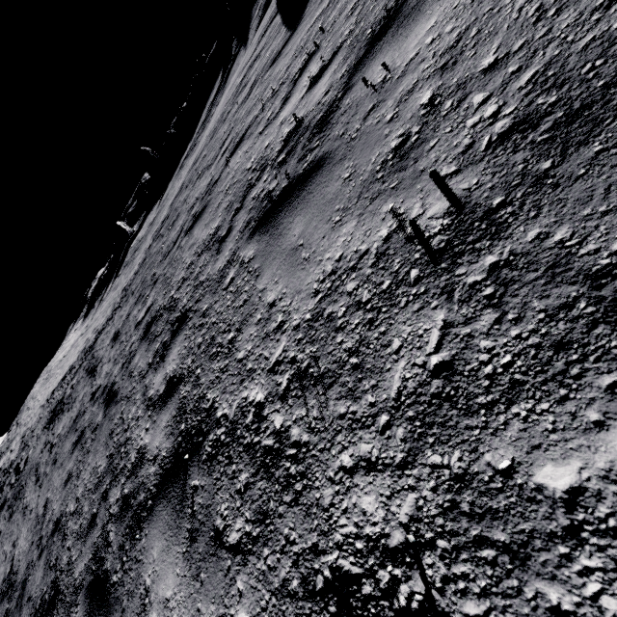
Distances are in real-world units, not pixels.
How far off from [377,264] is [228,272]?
7.42 ft

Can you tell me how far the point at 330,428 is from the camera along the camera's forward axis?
1.43 m

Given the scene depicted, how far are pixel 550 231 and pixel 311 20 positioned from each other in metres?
6.57

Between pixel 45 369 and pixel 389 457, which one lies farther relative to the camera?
pixel 45 369

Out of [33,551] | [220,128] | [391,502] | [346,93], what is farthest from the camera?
[220,128]

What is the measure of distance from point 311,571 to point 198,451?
1468mm

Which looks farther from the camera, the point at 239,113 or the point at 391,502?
the point at 239,113

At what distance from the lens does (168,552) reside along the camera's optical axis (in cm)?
218

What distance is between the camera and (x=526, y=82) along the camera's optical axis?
130 centimetres

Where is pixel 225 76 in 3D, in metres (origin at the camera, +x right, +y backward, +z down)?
(-6.17, -22.83, -17.16)

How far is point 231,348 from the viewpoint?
263 cm

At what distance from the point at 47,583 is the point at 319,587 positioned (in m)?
6.30

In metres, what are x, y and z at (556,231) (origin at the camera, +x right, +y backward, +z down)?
(0.80, -0.99, -0.25)

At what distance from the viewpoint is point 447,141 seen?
5.03 feet

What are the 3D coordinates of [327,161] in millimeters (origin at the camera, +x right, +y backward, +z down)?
(155, -2541, -1211)

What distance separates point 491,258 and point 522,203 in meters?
0.22

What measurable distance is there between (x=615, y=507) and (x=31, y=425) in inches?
1090

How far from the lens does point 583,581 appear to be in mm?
685

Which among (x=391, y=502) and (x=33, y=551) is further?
(x=33, y=551)

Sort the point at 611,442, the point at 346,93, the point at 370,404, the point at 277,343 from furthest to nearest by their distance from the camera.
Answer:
the point at 346,93 > the point at 277,343 > the point at 370,404 > the point at 611,442

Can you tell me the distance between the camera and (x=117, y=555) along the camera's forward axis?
115 inches

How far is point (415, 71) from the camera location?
6.63 ft

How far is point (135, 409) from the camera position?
176 inches
